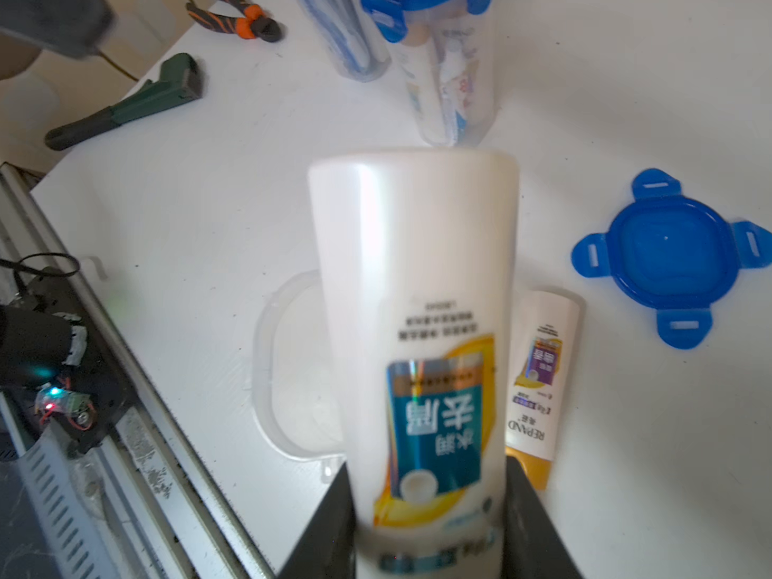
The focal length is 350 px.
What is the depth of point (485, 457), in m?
0.08
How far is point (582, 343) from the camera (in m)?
0.26
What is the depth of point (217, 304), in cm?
33.3
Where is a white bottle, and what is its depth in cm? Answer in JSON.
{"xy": [418, 275], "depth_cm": 6.9}
